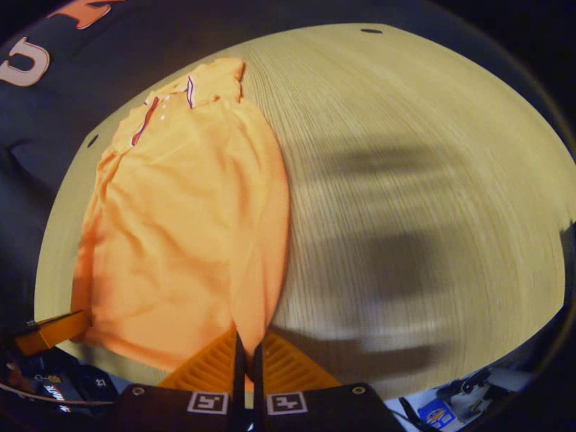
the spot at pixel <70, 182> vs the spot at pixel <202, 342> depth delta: 0.270m
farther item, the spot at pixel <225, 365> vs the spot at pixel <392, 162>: the spot at pixel <392, 162>
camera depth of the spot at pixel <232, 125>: 0.227m
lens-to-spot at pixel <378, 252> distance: 0.141m
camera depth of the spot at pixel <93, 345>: 0.150m
